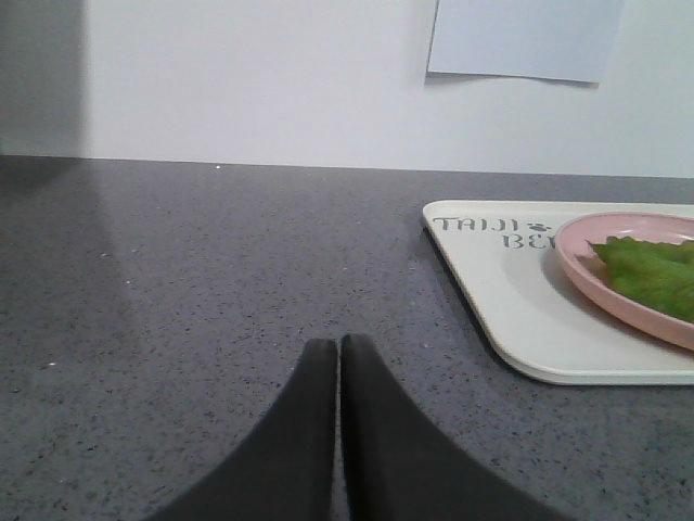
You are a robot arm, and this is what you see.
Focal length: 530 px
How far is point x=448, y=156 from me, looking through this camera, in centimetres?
68.2 centimetres.
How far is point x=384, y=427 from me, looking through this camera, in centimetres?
8.0 centimetres.
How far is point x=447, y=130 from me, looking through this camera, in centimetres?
66.8 centimetres.
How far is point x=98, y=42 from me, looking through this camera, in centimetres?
60.6 centimetres.
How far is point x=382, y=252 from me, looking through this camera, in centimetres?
44.9 centimetres.
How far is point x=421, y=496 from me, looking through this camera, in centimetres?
6.3 centimetres.
